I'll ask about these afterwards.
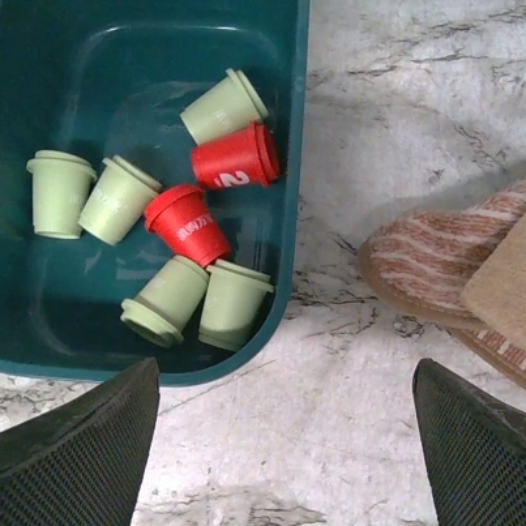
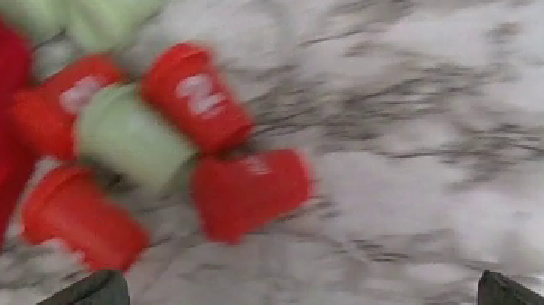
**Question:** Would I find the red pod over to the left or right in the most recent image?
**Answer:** left

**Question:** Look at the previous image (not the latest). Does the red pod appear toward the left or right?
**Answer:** left

